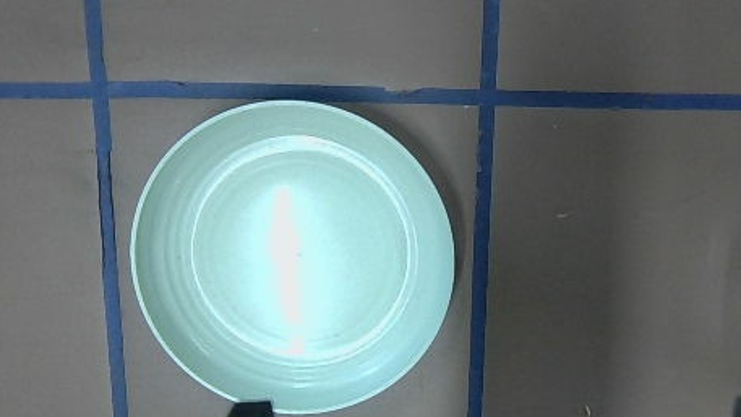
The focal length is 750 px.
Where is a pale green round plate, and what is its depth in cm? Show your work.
Location: (292, 253)
Edge pixels: (133, 214), (450, 298)
Apparent span = √((450 − 133)² + (298 − 214)²) = 328 px
Actual span ≈ 20.6 cm
Depth = focal length × actual span ÷ apparent span = 750 × 20.6 ÷ 328 = 47.1 cm
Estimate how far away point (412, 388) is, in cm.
50.0
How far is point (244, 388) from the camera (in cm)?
48.7
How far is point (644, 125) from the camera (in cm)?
47.7
